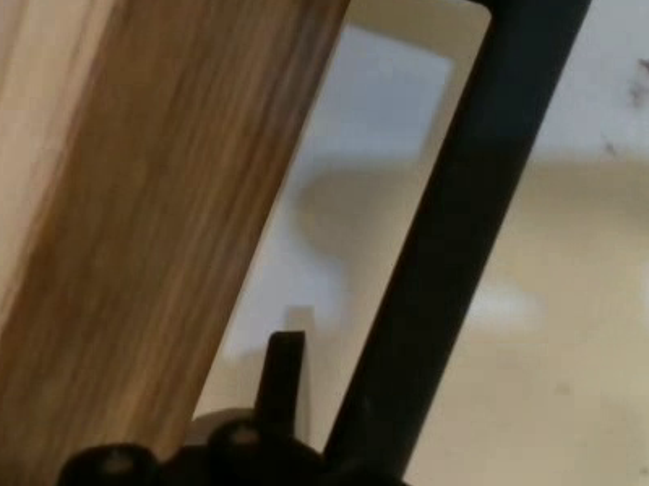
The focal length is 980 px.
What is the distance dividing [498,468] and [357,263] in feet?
0.196

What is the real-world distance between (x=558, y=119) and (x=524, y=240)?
30mm

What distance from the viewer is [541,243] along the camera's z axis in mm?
235

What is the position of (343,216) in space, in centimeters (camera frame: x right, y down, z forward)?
(0.5, -0.7, 24.7)

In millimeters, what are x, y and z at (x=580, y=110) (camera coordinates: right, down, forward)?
(61, -32, 233)

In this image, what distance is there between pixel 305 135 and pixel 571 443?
0.099 m

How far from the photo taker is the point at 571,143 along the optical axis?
233 mm

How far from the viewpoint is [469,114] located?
0.164m

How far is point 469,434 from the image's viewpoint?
240mm

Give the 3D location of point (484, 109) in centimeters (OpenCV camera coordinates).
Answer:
(2.7, -2.2, 16.3)

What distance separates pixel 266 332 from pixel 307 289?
15 mm

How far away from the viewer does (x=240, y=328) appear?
25.4cm

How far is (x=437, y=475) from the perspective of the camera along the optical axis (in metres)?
0.242

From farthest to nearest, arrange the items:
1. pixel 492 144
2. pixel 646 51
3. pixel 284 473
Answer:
pixel 646 51 > pixel 492 144 > pixel 284 473

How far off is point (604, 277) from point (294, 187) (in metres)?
0.079

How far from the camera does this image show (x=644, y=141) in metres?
0.229

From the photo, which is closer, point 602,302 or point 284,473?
point 284,473

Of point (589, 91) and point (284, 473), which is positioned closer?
point (284, 473)

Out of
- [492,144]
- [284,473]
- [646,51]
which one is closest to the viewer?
[284,473]

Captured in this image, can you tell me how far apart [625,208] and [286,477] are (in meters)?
0.140

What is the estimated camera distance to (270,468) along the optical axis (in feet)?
0.395

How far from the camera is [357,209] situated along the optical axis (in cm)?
24.7

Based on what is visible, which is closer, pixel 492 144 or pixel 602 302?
pixel 492 144
